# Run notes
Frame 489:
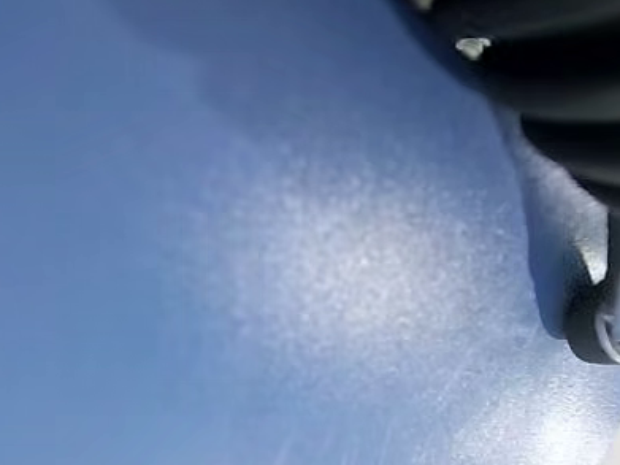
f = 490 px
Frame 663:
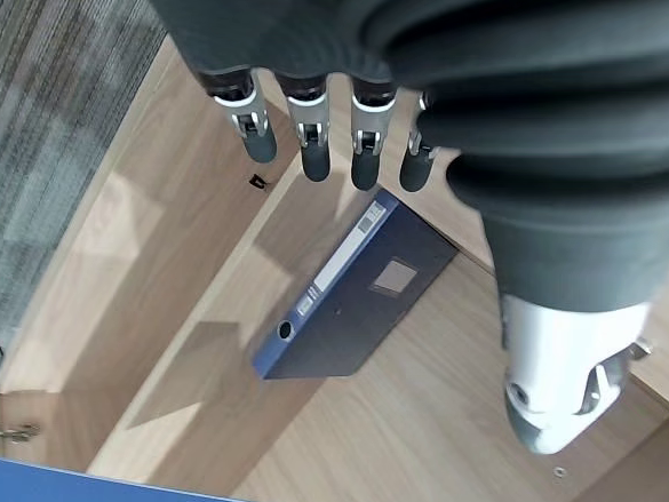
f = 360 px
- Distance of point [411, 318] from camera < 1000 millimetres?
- yes
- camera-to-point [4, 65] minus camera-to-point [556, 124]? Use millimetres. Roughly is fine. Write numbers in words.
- four hundred eighty-six millimetres
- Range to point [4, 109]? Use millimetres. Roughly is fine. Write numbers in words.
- five hundred fifty-nine millimetres
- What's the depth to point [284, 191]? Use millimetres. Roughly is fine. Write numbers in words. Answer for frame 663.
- three hundred seventy-eight millimetres
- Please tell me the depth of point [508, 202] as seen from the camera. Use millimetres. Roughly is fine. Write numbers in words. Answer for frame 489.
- ninety-four millimetres
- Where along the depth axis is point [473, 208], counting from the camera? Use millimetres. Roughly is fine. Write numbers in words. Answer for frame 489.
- eighty-nine millimetres
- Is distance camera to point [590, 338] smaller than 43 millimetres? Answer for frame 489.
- no
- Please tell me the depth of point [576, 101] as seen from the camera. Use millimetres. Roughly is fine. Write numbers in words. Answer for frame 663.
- forty-five millimetres
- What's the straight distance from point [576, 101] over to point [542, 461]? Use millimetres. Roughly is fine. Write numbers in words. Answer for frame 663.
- five hundred eighty-five millimetres
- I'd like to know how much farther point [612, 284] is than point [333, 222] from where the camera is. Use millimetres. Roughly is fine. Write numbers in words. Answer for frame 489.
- twenty-eight millimetres
